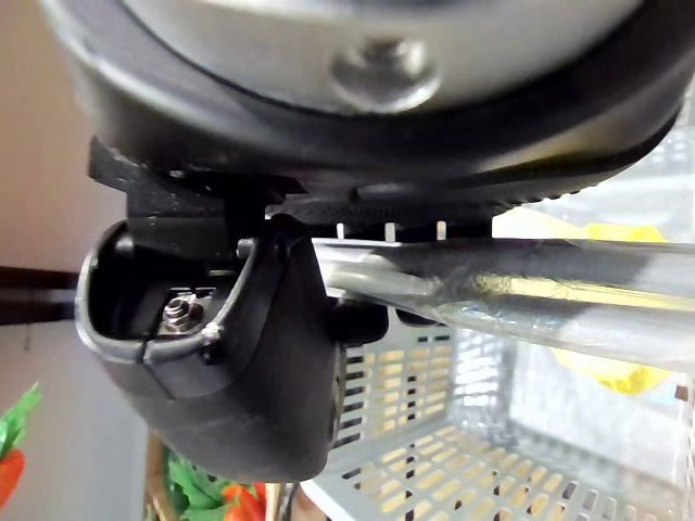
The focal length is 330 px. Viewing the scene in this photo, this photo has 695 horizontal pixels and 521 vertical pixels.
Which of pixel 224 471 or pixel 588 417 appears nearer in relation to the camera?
pixel 224 471

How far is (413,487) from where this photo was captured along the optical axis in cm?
24.0

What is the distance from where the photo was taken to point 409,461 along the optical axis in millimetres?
267

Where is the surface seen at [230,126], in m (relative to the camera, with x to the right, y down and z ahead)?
(-0.017, -0.019, 0.045)

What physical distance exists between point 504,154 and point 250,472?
3.36 inches

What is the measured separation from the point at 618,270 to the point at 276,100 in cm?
6.8

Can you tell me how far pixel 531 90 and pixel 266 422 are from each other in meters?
0.075

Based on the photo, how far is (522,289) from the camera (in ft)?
0.238

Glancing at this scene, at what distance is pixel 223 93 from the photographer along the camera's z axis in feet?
0.142

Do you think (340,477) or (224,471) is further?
(340,477)

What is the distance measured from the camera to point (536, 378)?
0.304 metres

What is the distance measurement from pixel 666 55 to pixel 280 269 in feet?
0.216

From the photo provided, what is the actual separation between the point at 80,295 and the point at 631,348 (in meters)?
0.104

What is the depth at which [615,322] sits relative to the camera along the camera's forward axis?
6.1 centimetres

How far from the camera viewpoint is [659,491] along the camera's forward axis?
0.238 m

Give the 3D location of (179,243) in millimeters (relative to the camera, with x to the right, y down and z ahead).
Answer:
(-34, -4, 64)

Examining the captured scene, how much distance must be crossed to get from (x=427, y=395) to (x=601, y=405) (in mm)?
142

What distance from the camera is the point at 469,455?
277mm

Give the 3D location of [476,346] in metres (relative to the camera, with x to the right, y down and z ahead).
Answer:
(0.125, 0.084, 0.336)

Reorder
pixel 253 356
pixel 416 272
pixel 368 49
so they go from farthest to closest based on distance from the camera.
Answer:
pixel 416 272
pixel 253 356
pixel 368 49

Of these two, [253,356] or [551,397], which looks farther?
[551,397]

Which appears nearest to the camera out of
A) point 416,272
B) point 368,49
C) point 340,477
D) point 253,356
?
point 368,49

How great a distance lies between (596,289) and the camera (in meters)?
0.064
